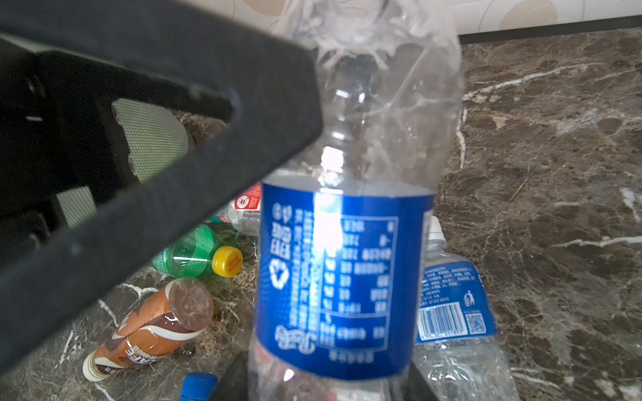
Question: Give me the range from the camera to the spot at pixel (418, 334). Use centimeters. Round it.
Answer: 20 centimeters.

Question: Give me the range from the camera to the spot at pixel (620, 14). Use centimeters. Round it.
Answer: 31 centimeters.

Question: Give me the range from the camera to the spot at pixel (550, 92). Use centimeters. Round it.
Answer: 29 centimeters.

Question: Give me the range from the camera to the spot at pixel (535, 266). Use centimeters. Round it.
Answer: 23 centimeters.

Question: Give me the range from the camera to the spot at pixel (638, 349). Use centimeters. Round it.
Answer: 19 centimeters.

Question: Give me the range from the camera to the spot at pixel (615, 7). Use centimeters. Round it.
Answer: 31 centimeters.

